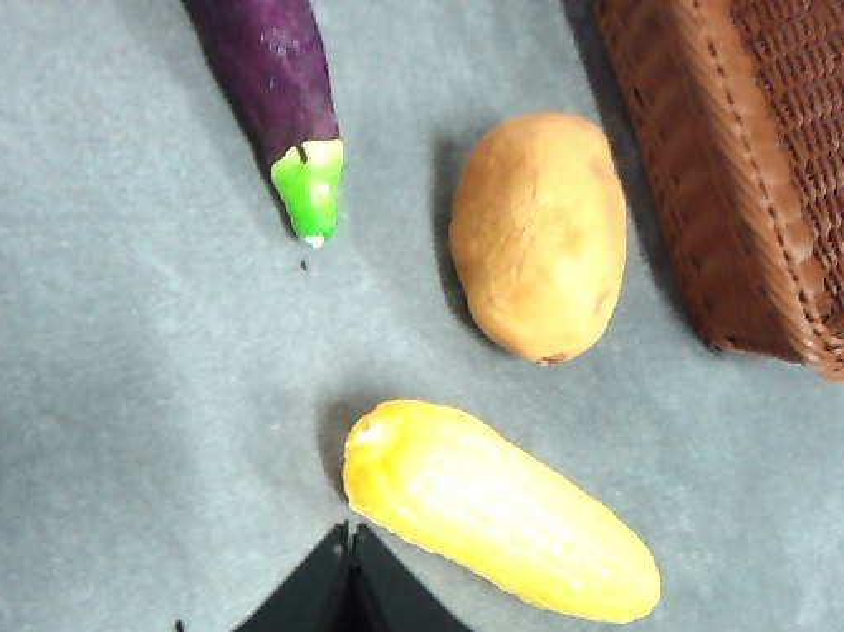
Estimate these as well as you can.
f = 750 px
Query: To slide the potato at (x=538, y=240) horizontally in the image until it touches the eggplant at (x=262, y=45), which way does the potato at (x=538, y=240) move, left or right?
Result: Left.
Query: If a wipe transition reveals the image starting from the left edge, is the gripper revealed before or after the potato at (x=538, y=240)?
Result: Before.
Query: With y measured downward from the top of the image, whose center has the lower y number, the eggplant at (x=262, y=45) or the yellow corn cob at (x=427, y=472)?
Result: The eggplant.
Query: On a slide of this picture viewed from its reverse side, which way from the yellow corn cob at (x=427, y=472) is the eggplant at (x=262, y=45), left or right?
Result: Right.
